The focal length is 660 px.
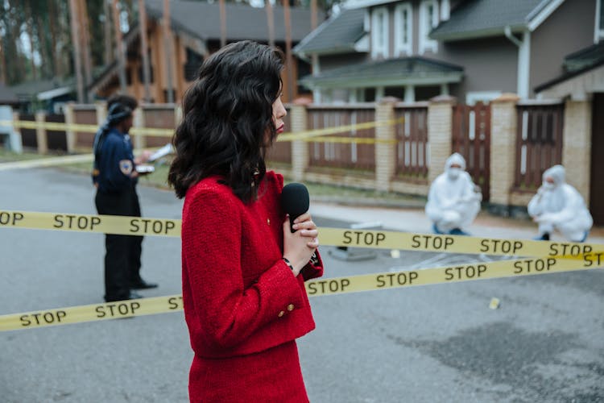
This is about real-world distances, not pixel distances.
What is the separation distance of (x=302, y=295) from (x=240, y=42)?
76 cm

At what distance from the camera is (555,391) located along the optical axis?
426cm

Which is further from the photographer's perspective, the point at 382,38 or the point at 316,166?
the point at 382,38

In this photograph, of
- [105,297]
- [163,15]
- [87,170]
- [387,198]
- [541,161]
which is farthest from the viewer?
[163,15]

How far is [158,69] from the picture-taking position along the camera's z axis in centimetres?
3556

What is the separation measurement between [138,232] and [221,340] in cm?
279

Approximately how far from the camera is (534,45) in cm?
1777

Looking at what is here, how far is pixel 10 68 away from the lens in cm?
6044

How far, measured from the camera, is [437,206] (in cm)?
848

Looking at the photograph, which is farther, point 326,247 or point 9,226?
point 326,247

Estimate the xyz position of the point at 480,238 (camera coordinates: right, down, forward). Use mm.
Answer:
(1074, 225, 3990)

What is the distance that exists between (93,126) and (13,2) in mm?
39732

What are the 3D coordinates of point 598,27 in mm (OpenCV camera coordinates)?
(8197, -4816, 18312)

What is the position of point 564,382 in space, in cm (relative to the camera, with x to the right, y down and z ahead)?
(174, 120, 439)

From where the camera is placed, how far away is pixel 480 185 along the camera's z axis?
12.0 m

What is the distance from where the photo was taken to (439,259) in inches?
310

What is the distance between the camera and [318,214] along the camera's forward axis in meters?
11.8

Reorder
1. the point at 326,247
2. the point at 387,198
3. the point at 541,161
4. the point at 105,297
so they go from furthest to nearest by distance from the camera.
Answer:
the point at 387,198, the point at 541,161, the point at 326,247, the point at 105,297

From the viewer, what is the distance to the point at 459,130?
1220cm

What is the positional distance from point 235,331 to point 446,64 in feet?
62.7

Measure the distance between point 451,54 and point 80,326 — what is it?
54.5 feet

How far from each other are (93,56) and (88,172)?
128 ft

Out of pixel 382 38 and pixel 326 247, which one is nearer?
pixel 326 247
